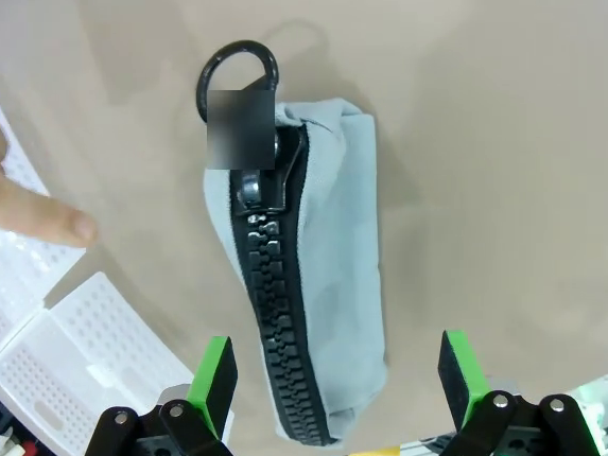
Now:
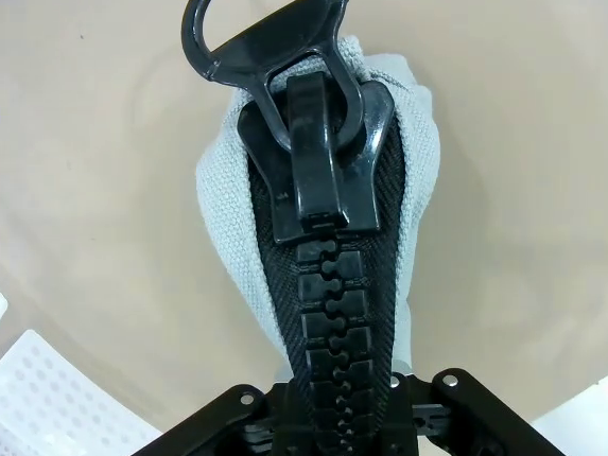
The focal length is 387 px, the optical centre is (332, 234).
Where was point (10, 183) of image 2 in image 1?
[104, 161]
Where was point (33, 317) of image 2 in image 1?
[105, 263]
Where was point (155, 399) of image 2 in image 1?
[189, 339]
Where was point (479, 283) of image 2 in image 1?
[443, 281]
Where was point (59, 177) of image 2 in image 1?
[145, 163]
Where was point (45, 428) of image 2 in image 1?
[98, 346]
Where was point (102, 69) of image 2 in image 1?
[183, 94]
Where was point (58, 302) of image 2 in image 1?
[128, 253]
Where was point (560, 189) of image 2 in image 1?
[514, 216]
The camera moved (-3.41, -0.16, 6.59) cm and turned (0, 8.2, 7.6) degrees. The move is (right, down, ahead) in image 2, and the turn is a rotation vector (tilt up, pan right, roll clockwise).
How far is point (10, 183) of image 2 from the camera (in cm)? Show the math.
In image 1: (104, 161)
Lens distortion: too large to triangulate
Depth by eye: about 15.0 cm
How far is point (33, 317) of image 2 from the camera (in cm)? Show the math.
In image 1: (105, 263)
Lens distortion: too large to triangulate
Depth by eye: about 19.1 cm
